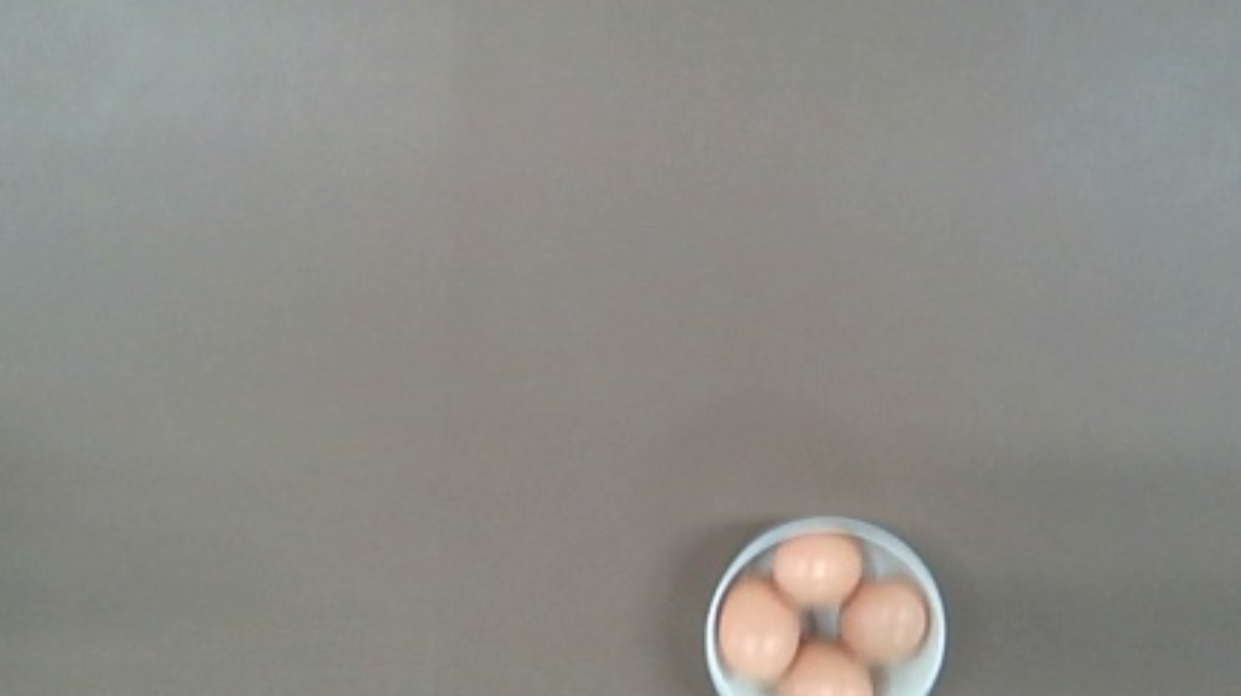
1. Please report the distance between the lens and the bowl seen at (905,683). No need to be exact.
Roughly 55 cm.
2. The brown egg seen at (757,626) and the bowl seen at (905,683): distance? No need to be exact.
Roughly 8 cm.
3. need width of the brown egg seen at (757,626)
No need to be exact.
Roughly 4 cm.
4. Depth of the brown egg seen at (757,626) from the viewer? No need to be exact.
Roughly 55 cm.
